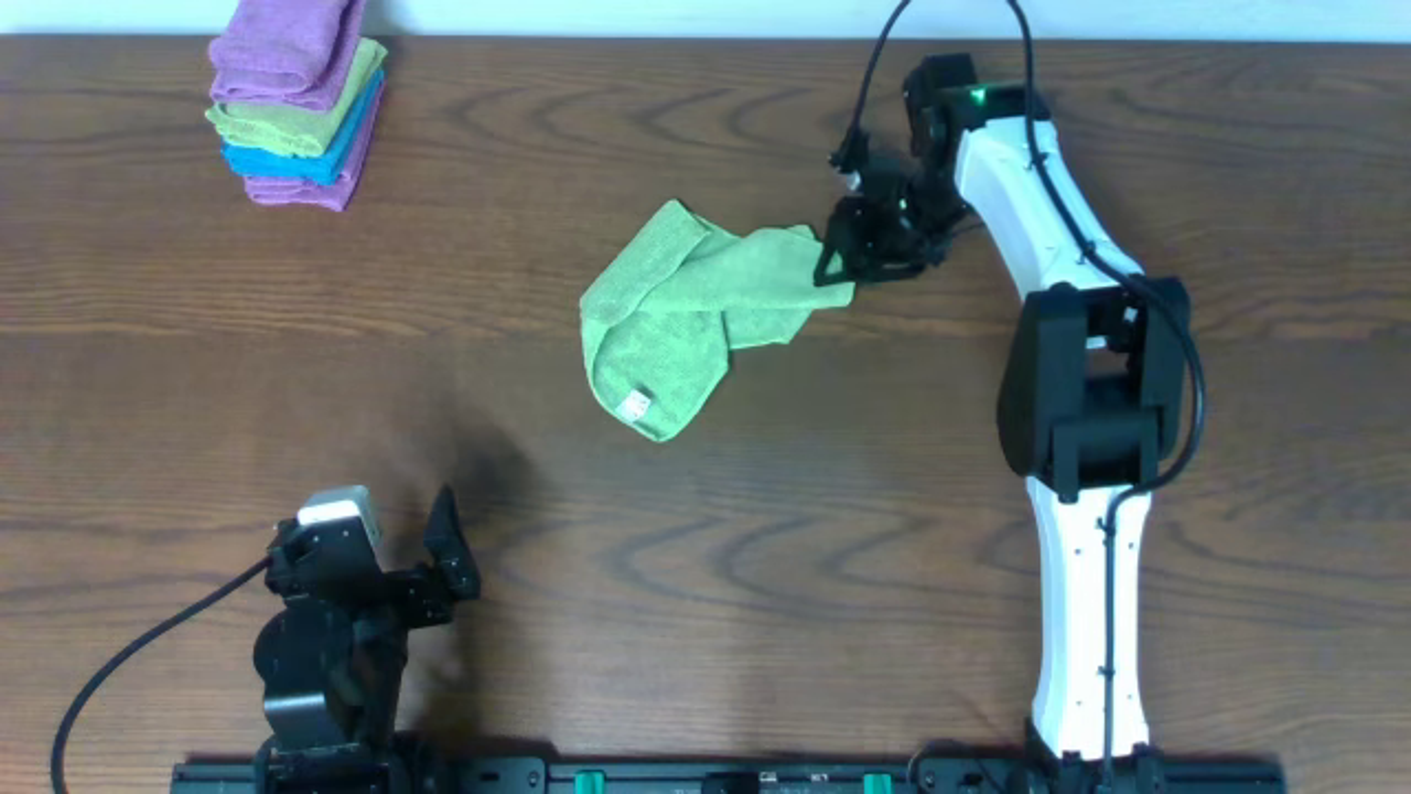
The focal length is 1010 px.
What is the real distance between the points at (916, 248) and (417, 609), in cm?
50.2
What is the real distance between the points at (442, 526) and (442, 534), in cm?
1.3
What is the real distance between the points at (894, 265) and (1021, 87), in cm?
19.4
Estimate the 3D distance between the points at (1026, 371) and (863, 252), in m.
0.273
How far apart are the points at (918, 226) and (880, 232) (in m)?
0.038
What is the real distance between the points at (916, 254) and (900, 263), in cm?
1.9
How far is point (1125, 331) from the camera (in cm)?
62.9
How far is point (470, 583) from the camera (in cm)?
73.8
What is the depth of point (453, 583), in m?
0.736
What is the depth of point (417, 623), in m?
0.735
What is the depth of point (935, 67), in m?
0.816
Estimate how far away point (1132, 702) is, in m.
0.670
